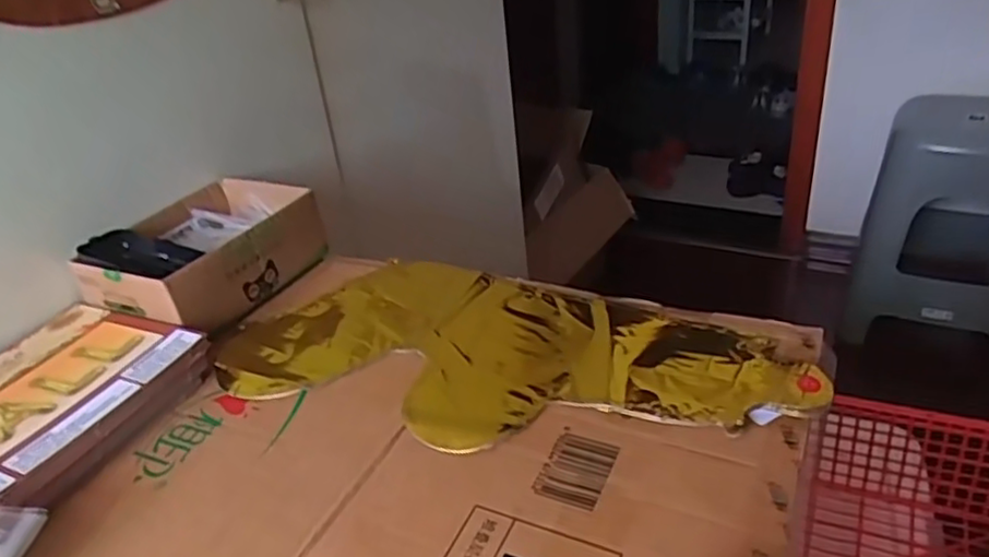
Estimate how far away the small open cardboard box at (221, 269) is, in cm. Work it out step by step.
Opposite edges: (103, 307), (312, 191)
Physical size ≈ 21.9 cm
Size in pixels = √((312 - 103)² + (307 - 191)²) = 239 px
Focal length ≈ 720 px
Distance from the camera = focal length × physical size / size in pixels = 720 × 21.9 / 239 = 66.0 cm
